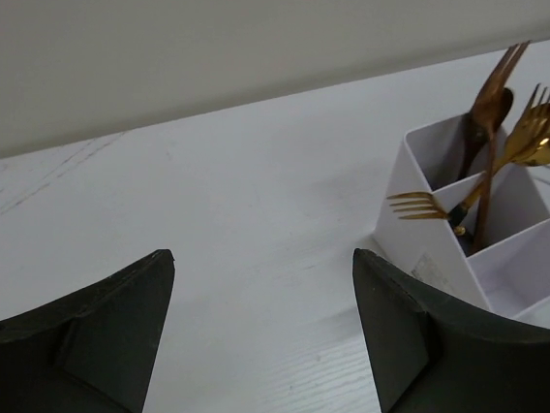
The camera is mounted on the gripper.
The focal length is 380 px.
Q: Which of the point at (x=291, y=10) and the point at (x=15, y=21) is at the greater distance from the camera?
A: point at (x=291, y=10)
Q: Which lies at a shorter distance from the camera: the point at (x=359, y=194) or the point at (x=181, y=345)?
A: point at (x=181, y=345)
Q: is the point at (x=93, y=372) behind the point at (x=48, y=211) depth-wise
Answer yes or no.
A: no
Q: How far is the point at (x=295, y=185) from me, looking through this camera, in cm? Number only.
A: 44.1
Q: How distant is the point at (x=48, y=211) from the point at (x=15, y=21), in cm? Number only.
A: 19.1
